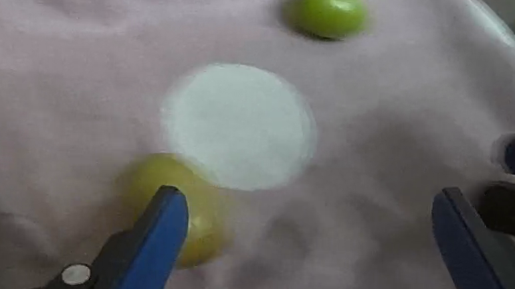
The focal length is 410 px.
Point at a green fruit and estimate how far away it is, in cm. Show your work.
Location: (326, 8)
Opposite edges: (284, 2), (367, 18)
Span in the image = √((367 − 284)² + (18 − 2)²) = 85 px
Real span ≈ 5.1 cm
Depth = focal length × real span / span in the image = 410 × 5.1 / 85 = 24.6 cm
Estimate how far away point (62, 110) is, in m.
0.157
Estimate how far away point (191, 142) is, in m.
0.174
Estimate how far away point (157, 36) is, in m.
0.202
